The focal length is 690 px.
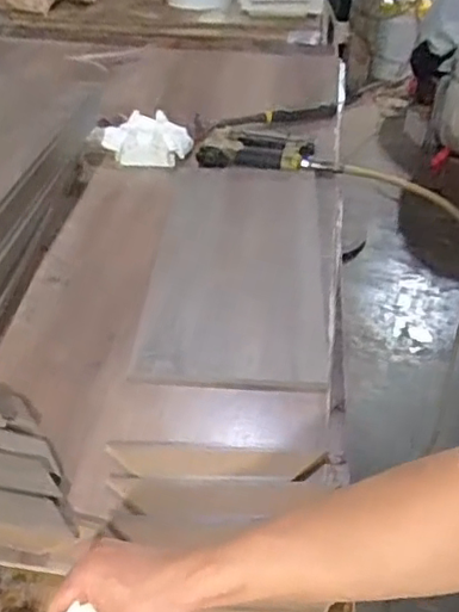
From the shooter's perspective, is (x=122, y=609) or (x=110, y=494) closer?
(x=122, y=609)

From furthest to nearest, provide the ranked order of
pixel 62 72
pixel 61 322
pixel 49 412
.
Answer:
pixel 62 72, pixel 61 322, pixel 49 412

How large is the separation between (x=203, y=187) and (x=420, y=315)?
57.94 inches

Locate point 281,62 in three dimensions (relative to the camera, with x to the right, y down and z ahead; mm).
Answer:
(119, -568, 1716)

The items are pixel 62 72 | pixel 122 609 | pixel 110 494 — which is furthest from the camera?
pixel 62 72

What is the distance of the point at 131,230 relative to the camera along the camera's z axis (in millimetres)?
1105

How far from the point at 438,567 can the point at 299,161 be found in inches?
36.72

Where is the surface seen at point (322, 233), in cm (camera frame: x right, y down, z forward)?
(15.3, -11.8, 118.8)

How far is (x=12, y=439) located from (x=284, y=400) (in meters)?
0.308

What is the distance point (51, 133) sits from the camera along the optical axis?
1092 millimetres

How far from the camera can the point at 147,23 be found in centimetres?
264.0

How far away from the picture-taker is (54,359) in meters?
0.821

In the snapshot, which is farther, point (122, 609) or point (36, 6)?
point (36, 6)

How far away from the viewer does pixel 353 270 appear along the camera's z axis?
105.09 inches

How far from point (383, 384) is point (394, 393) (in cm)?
4.3

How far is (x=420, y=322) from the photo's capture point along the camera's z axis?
244.6 cm

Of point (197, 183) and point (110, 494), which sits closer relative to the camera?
point (110, 494)

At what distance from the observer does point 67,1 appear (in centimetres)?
256.7

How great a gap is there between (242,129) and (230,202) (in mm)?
198

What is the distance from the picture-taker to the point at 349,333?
91.12 inches

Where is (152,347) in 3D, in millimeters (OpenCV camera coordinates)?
(-97, 53, 846)

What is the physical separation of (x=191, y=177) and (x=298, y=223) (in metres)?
0.203

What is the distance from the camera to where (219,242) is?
3.706 ft
